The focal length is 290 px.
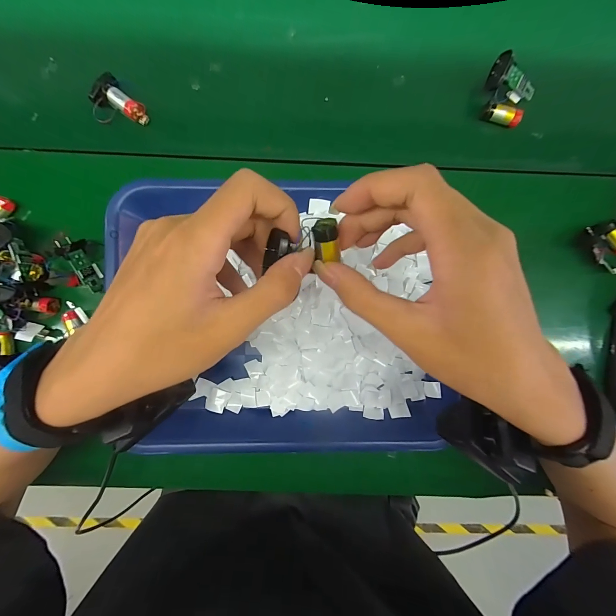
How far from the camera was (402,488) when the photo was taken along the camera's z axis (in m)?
0.344

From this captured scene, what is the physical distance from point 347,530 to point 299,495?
58 mm

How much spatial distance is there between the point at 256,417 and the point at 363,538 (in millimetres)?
157

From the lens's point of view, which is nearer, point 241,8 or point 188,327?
point 188,327

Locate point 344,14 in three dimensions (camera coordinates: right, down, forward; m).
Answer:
(0.039, -0.316, 0.316)

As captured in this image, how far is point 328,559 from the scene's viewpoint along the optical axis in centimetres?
25.7

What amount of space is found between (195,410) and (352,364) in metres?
0.163

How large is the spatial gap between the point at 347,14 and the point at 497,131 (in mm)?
205

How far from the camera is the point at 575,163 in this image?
1.040ft

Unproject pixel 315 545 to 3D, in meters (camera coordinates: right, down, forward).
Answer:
(0.007, 0.216, 0.268)

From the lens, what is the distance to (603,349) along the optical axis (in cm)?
31.7

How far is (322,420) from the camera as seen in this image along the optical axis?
294mm

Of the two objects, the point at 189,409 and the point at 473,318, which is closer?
the point at 473,318

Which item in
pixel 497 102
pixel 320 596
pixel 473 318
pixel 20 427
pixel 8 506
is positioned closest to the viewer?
pixel 473 318

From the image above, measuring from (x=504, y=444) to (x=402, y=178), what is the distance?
6.96 inches

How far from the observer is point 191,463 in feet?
1.035

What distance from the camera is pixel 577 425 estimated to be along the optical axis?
0.163 m

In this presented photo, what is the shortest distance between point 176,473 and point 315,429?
15.7cm

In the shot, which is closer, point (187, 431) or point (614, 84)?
point (187, 431)

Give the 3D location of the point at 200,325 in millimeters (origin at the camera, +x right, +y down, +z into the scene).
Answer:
(-50, 8, 137)

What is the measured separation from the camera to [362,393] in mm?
298

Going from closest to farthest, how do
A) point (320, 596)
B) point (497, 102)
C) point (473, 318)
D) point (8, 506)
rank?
point (473, 318), point (320, 596), point (8, 506), point (497, 102)

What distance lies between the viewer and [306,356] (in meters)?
0.295
